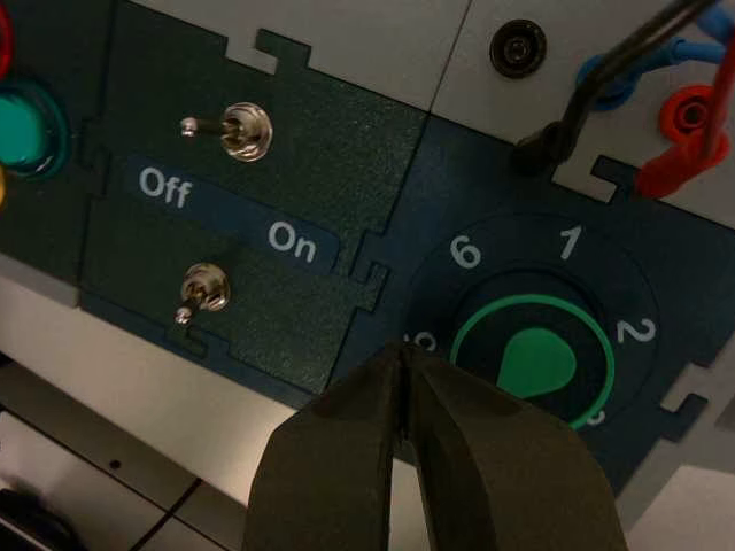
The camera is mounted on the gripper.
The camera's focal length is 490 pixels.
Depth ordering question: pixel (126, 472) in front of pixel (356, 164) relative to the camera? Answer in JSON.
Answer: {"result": false}
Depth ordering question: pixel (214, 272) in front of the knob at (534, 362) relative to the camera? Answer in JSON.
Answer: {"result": false}
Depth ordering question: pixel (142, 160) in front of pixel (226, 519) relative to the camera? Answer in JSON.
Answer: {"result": true}
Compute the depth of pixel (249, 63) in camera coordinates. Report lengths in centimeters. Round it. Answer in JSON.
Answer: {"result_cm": 14}
